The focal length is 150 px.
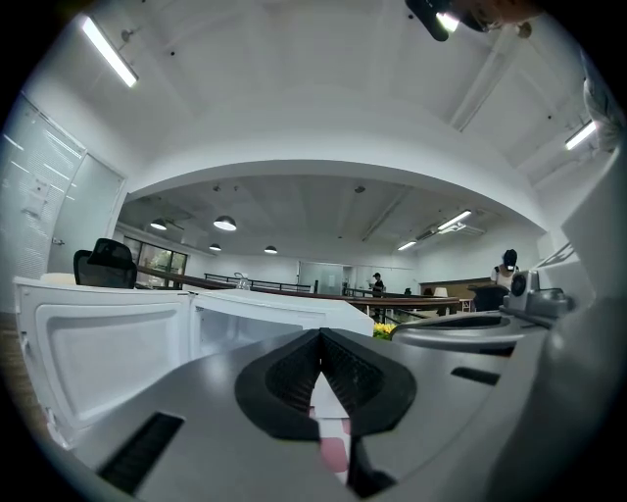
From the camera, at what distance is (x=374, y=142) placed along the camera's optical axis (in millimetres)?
1251

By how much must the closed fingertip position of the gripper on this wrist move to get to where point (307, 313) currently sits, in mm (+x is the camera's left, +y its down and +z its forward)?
(25, 70, 185)

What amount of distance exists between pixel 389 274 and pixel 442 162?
4.33 meters

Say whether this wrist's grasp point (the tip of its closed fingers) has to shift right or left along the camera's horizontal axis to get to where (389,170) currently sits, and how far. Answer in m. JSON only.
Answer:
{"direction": "right", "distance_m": 0.682}

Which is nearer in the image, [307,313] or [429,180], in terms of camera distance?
[307,313]

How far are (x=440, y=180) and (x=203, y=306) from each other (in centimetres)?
195.8

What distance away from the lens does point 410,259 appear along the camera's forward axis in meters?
5.03

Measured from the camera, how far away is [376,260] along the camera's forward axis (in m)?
5.04

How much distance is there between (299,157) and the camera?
124.0 cm

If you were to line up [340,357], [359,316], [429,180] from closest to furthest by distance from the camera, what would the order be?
1. [340,357]
2. [359,316]
3. [429,180]

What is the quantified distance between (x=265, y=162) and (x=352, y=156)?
2.752 feet

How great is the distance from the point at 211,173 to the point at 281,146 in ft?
2.90

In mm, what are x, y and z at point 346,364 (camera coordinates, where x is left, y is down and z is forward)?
(-17, 62, 71)

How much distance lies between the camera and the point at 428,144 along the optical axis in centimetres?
124.1

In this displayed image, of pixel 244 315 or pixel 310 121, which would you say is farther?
pixel 310 121

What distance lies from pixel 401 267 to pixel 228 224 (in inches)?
219.33

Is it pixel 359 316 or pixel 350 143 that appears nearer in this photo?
pixel 359 316

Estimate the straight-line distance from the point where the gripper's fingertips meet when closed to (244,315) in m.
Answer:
0.26

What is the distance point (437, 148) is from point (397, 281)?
14.874ft

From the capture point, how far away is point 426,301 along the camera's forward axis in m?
0.86

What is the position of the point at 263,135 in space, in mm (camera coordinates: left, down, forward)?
(598, -1353, 1370)

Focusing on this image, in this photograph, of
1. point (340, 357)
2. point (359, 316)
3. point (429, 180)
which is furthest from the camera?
point (429, 180)

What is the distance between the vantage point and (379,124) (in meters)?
1.33

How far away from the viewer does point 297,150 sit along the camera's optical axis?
1.27 m

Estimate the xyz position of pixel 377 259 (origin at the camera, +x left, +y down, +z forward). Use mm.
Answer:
(-2222, 186, 5051)

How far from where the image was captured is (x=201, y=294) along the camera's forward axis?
303 mm

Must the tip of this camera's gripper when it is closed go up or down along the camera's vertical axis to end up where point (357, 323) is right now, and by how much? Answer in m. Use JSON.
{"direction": "down", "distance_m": 0.079}
